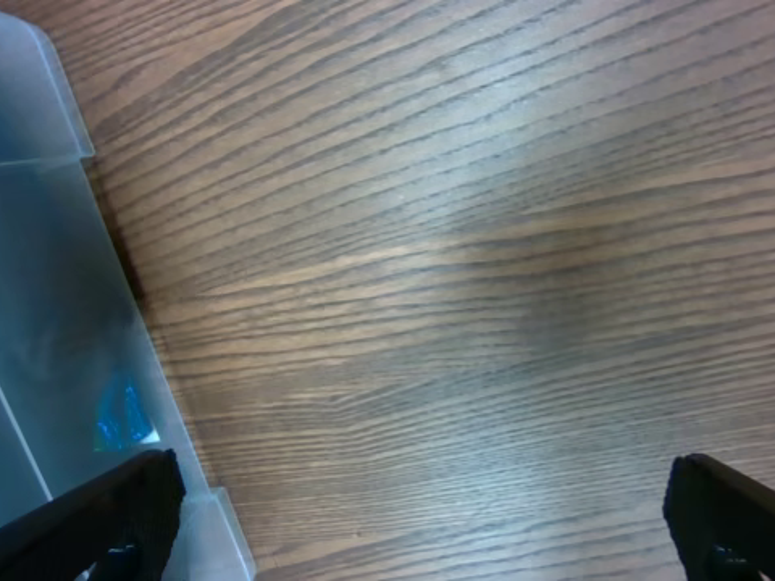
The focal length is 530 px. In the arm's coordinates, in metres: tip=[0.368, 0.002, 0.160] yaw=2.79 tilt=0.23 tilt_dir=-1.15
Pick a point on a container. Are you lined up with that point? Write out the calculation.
Container: pixel (42, 397)
Going straight down, the gripper lands at: (481, 271)
Gap right in the picture ≈ -0.195 m
Gap up in the picture ≈ -0.052 m
Picture right, in the arm's axes = (cos(yaw), sin(yaw)) = (cos(2.79), sin(2.79)) = (-0.939, 0.344)
Picture up, in the arm's axes = (-sin(yaw), cos(yaw)) = (-0.344, -0.939)
Move = gap right × picture right + gap up × picture up = -0.195 × (-0.939, 0.344) + (-0.052) × (-0.344, -0.939) = (0.201, -0.018) m
Target = tip + move = (0.368, 0.002) + (0.201, -0.018) = (0.569, -0.016) m
Distance to move = √(0.201² + (-0.018)²) = 0.202 m
Lined up (within 0.02 m)? 0.202 ≥ 0.02, so no
